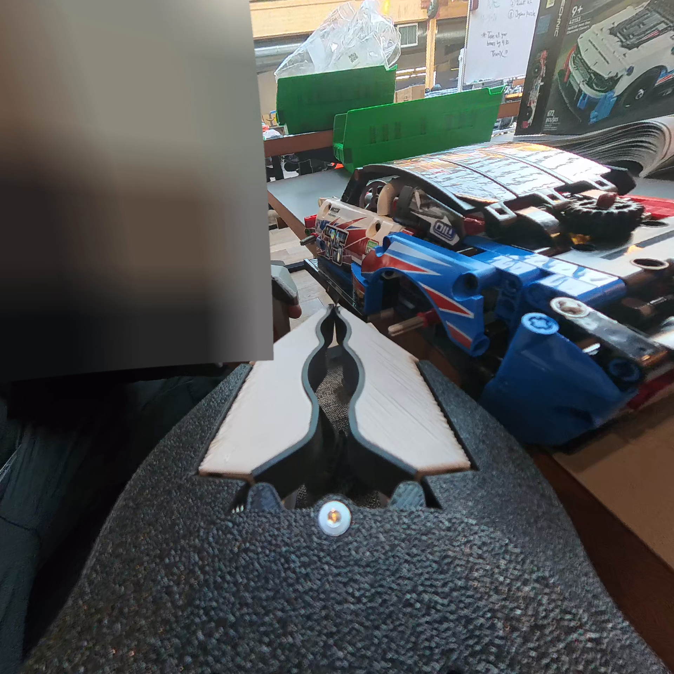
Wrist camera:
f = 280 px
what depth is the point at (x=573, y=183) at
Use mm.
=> Looks like 111 mm.
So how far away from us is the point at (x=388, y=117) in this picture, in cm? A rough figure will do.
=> Around 49 cm.
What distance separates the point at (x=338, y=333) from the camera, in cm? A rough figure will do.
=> I'd say 13 cm.
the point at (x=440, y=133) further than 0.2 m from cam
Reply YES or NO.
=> YES
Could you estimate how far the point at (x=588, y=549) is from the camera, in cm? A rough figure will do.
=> The camera is 9 cm from the point at (x=588, y=549).
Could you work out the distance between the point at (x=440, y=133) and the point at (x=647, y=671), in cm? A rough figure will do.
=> 65 cm or so.
